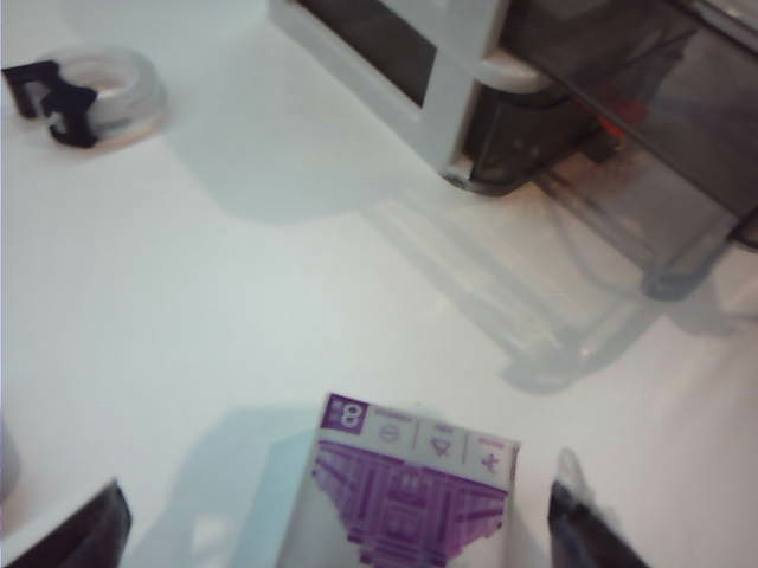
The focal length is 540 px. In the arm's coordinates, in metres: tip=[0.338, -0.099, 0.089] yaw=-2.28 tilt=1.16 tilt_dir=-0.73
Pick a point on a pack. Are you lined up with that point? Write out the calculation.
Pack: pixel (416, 484)
Spot straight below the gripper: (335, 543)
Offset right in the image ≈ 0.018 m
Offset up in the image ≈ 0.014 m
Image right, in the arm's axes = (cos(yaw), sin(yaw)) = (cos(-2.28), sin(-2.28)) = (-0.651, -0.759)
Image up, in the arm's axes = (-sin(yaw), cos(yaw)) = (0.759, -0.651)
Move = offset right × image right + offset up × image up = 0.018 × (-0.651, -0.759) + 0.014 × (0.759, -0.651) = (-0.001, -0.023) m
Goal = tip + move = (0.338, -0.099) + (-0.001, -0.023) = (0.337, -0.122) m
Distance to move = √((-0.001)² + (-0.023)²) = 0.023 m
Lined up (within 0.02 m)? 0.023 ≥ 0.02, so no
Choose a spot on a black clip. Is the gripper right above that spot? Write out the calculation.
Black clip: pixel (74, 110)
Spot straight below the gripper: (335, 543)
Offset right in the image ≈ -0.115 m
Offset up in the image ≈ 0.154 m
Image right, in the arm's axes = (cos(yaw), sin(yaw)) = (cos(-2.28), sin(-2.28)) = (-0.651, -0.759)
Image up, in the arm's axes = (-sin(yaw), cos(yaw)) = (0.759, -0.651)
Move = offset right × image right + offset up × image up = -0.115 × (-0.651, -0.759) + 0.154 × (0.759, -0.651) = (0.192, -0.013) m
Goal = tip + move = (0.338, -0.099) + (0.192, -0.013) = (0.530, -0.112) m
Distance to move = √(0.192² + (-0.013)²) = 0.192 m
Lined up (within 0.02 m)? 0.192 ≥ 0.02, so no
